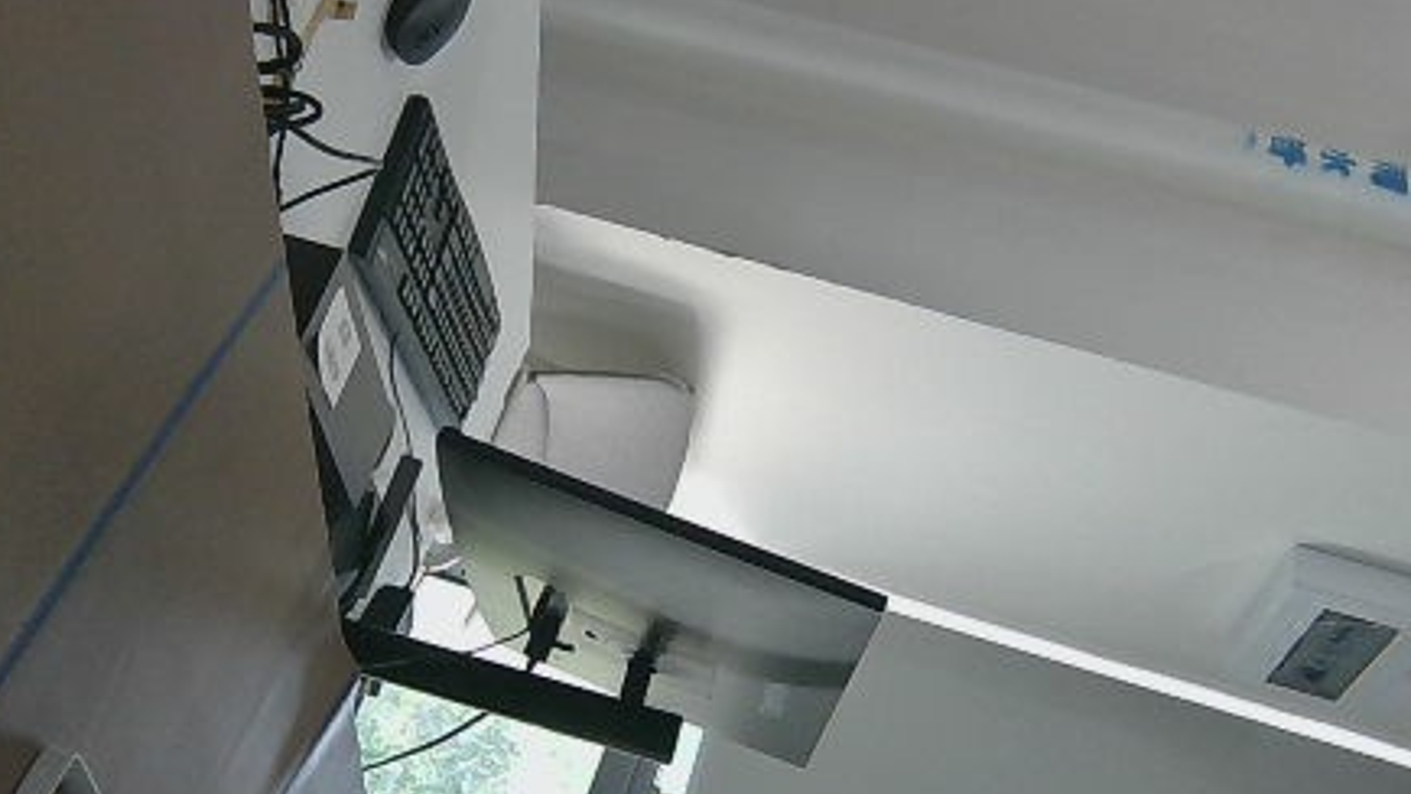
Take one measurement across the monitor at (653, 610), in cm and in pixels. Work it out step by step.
Physical span ≈ 31.6 cm
Endpoints: (452, 533), (847, 685)
Span in pixels = sqrt((847 - 452)^2 + (685 - 533)^2) = 423 px
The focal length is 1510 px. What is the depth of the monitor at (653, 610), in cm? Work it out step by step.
Depth = focal length * physical span / span in pixels = 1510 * 31.6 / 423 = 112.8 cm
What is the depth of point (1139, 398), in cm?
230.2
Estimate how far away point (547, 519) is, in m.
1.038
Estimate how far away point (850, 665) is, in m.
1.073
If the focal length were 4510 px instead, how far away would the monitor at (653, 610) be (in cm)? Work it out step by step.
Depth = focal length * physical span / span in pixels = 4510 * 31.6 / 423 = 336.9 cm
